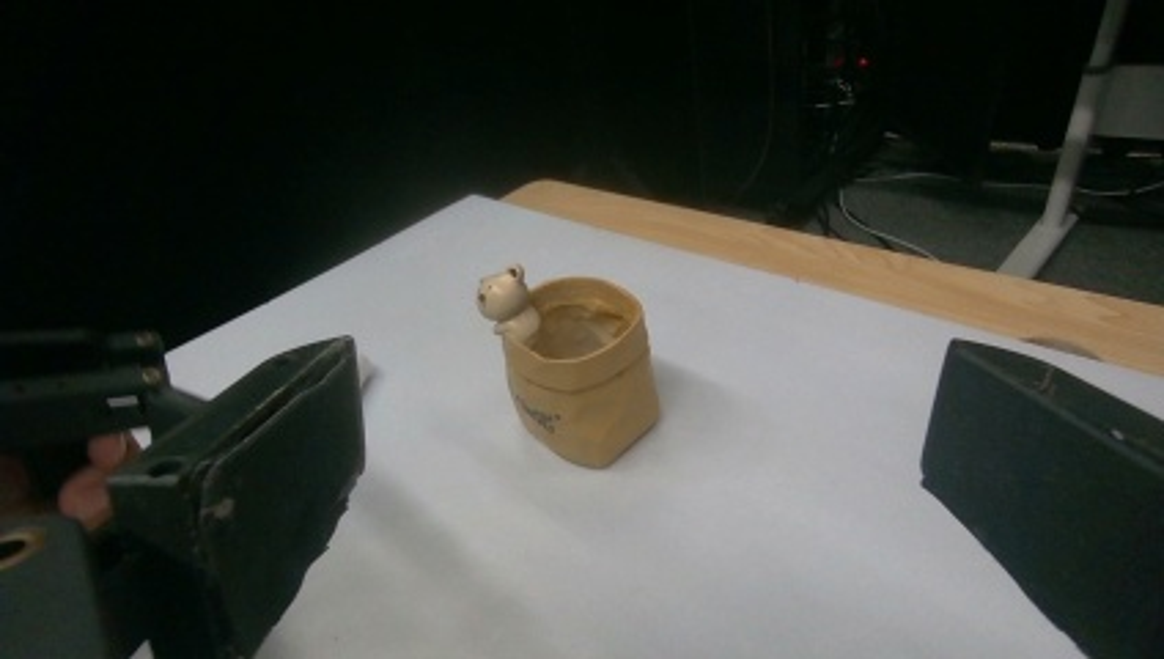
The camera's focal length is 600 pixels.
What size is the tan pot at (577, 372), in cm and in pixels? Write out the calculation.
Real size ~ 10.3 cm
Edges: (550, 280), (616, 458)
Apparent size = sqrt((616 - 550)**2 + (458 - 280)**2) = 190 px
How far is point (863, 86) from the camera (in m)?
1.794
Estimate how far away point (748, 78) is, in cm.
141.6
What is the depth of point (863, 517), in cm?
26.8
